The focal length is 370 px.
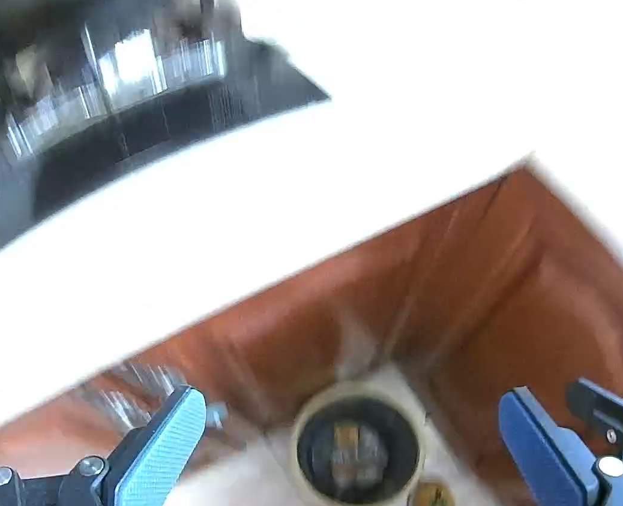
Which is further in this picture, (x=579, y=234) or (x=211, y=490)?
(x=211, y=490)

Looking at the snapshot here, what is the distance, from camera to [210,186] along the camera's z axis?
0.706ft

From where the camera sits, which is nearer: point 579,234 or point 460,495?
point 579,234

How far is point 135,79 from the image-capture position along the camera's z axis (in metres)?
0.289

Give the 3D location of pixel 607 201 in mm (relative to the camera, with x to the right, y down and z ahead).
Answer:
(257, -52, 247)

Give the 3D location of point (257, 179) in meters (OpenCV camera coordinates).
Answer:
(-0.033, -0.044, 0.217)

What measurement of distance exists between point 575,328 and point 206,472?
84.3 cm

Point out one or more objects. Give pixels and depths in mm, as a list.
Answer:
- round cream-rimmed trash bin [359,455]: 725 mm
- white countertop [424,101]: 270 mm

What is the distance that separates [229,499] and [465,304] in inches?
27.97

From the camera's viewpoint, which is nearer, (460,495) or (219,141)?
(219,141)

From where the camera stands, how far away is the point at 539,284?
0.374 meters

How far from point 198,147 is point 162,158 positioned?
0.083 feet

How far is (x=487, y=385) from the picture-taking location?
566mm

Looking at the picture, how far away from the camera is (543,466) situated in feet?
0.208

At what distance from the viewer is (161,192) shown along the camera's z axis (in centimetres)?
21.4

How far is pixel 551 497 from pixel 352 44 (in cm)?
38.4

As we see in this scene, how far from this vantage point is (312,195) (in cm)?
21.3

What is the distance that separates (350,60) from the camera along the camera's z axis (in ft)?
1.007
